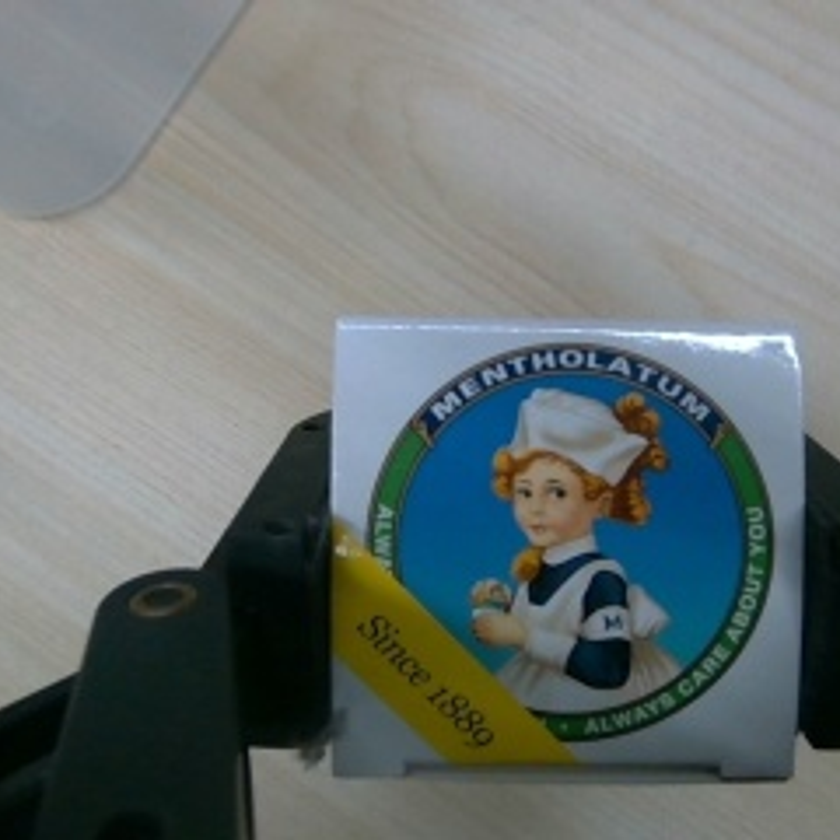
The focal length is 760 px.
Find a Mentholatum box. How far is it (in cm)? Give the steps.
Location: (572, 481)
Edges: (341, 547), (799, 547)
Size in pixels = 799 - 341 = 458 px
True size ≈ 4.7 cm
Depth = focal length · true size / size in pixels = 760 · 4.7 / 458 = 7.8 cm
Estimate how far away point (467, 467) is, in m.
0.078
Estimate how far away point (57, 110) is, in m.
0.187
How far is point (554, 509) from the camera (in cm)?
7.7
